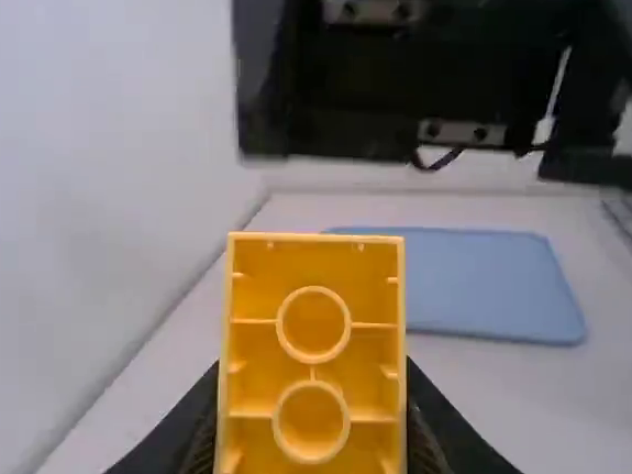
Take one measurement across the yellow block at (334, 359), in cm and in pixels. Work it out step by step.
Actual size ≈ 3.2 cm
Edges: (221, 356), (405, 361)
Apparent size = √((405 − 221)² + (361 − 356)²) = 184 px
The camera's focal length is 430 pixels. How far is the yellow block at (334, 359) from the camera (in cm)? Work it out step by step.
Distance from the camera = focal length × actual size / apparent size = 430 × 3.2 / 184 = 7.5 cm
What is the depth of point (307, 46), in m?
0.163
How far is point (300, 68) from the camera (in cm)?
16.5
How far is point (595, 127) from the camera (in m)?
0.142
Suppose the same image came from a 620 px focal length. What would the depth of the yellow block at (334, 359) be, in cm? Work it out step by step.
Distance from the camera = focal length × actual size / apparent size = 620 × 3.2 / 184 = 10.8 cm
